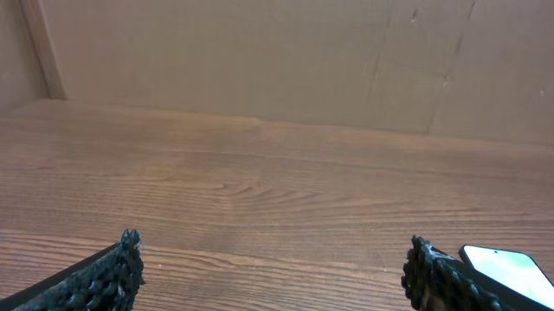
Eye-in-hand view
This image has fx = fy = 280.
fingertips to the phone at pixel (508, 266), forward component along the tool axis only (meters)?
Approx. 0.15m
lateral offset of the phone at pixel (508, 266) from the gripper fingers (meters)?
Right 0.25m
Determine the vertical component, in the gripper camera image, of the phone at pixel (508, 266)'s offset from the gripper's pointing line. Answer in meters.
Down 0.17m
